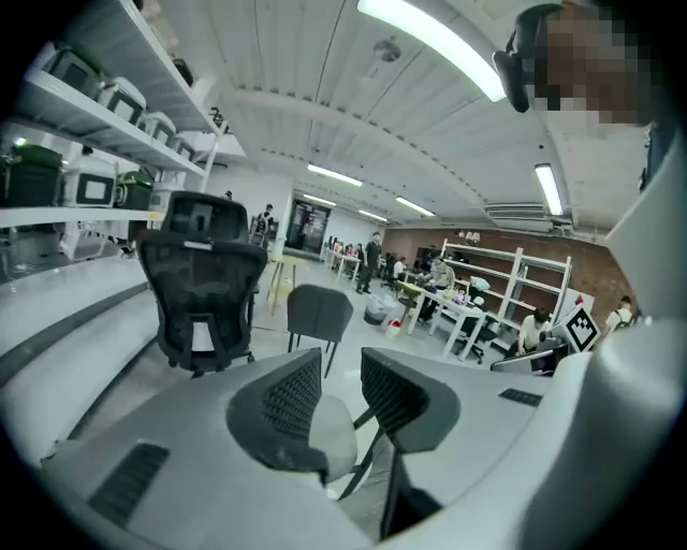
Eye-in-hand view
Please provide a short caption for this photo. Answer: Wide-angle view of a busy indoor workspace
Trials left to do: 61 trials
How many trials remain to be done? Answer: There are 61 trials left to do.
how much further back is the plain dark chair at pixel (320, 310) compared to point (323, 416) Answer: ~1.6 ft.
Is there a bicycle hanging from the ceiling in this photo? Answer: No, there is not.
what is distance between the plain dark chair at pixel (320, 310) and point (468, 312) Answer: ~5.7 ft.
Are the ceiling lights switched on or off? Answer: Switched on
